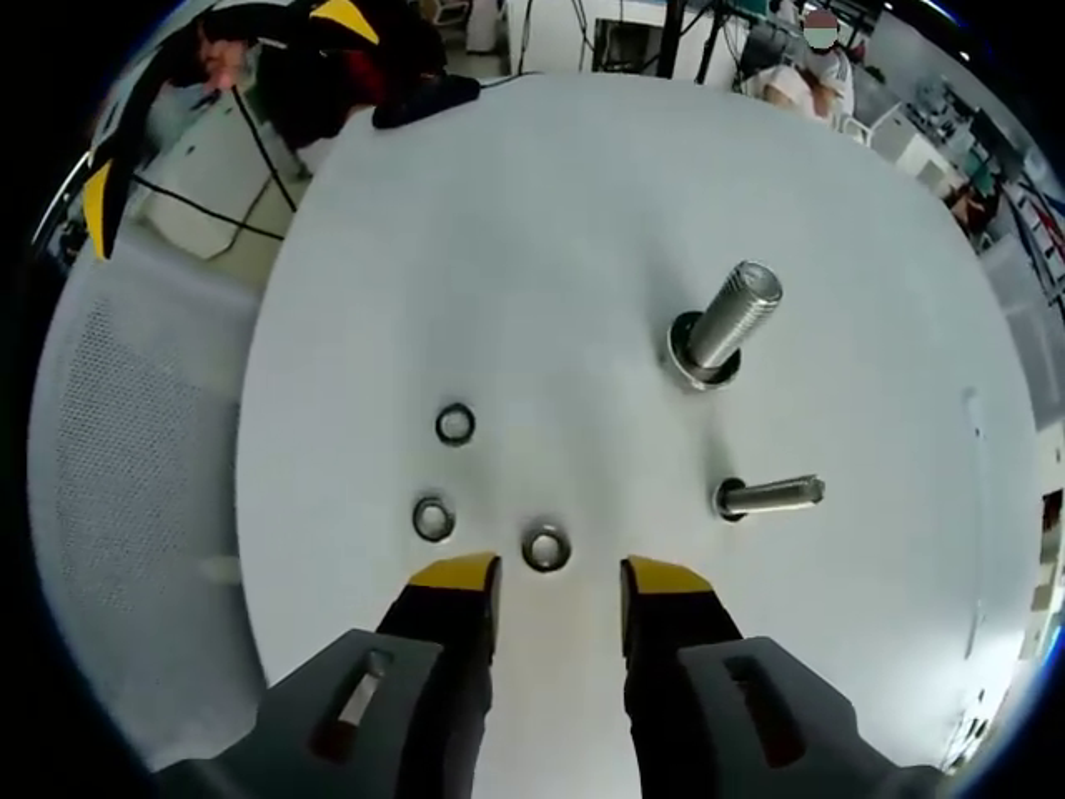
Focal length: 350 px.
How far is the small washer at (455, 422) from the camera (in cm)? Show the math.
Physical size ~ 1.9 cm
Endpoints: (455, 403), (455, 446)
Apparent size = 446 - 403 = 43 px
Depth = focal length * physical size / apparent size = 350 * 1.9 / 43 = 15.5 cm
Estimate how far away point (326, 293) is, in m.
0.18
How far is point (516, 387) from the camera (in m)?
0.15
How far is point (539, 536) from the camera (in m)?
0.14
